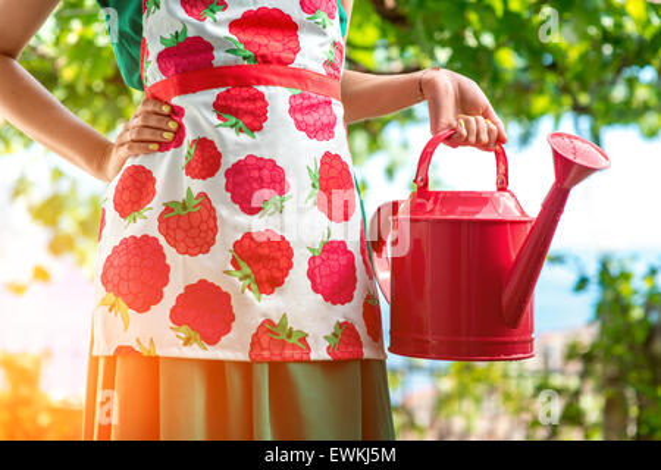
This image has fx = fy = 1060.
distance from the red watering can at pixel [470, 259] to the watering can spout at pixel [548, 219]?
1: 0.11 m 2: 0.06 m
1
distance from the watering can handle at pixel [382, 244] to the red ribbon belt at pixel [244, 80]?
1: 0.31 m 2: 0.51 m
1
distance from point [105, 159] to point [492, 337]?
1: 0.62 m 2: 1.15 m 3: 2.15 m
1
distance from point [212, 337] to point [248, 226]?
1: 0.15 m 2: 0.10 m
1
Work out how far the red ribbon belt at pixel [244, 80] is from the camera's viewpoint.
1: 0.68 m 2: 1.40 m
2
